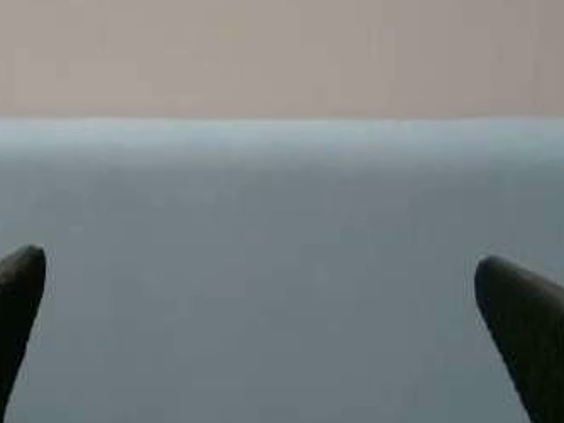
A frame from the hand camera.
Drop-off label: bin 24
- Which one is farther, camera-wise: pixel 342,95 or pixel 556,186? Answer in a sentence.
- Between pixel 342,95 and pixel 556,186, the more distant from the lens is pixel 342,95.
- Please report the distance between the lens and the spot at pixel 253,286. In inches, please. Answer in a sentence.
- Looking through the camera, the spot at pixel 253,286 is about 27.8 inches away.
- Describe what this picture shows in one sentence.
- Dark gripper tips poke in from the left and right in front of a plain blue-grey surface with a paler top edge, with a beige-pink area above it.
- Report the depth value at pixel 442,242. In inches, please. Tell me briefly.
- The scene depth at pixel 442,242 is 26.2 inches.
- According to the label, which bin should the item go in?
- Bin 24
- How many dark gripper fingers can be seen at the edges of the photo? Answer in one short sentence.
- There are two dark gripper fingers.
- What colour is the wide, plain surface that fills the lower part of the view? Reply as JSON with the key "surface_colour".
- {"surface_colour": "blue-grey"}
